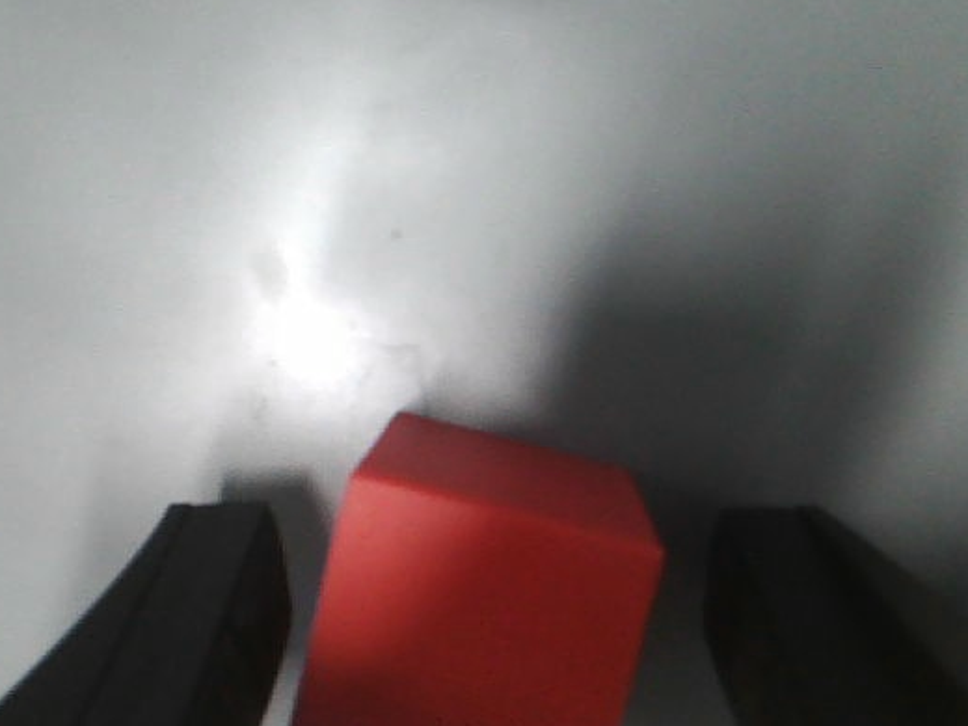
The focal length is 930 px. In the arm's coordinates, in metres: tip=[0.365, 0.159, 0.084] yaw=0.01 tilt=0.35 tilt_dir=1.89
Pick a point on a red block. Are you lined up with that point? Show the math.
Red block: pixel (494, 563)
Where the gripper would land: (483, 561)
Offset right in the picture ≈ 0.003 m
Offset up in the picture ≈ 0.005 m
Picture right, in the arm's axes = (cos(yaw), sin(yaw)) = (cos(0.01), sin(0.01)) = (1.000, 0.010)
Picture up, in the arm's axes = (-sin(yaw), cos(yaw)) = (-0.010, 1.000)
Move = offset right × picture right + offset up × picture up = 0.003 × (1.000, 0.010) + 0.005 × (-0.010, 1.000) = (0.003, 0.005) m
Goal = tip + move = (0.365, 0.159) + (0.003, 0.005) = (0.368, 0.164) m
Distance to move = √(0.003² + 0.005²) = 0.006 m
Lined up (within 0.02 m)? 0.006 < 0.02, so yes
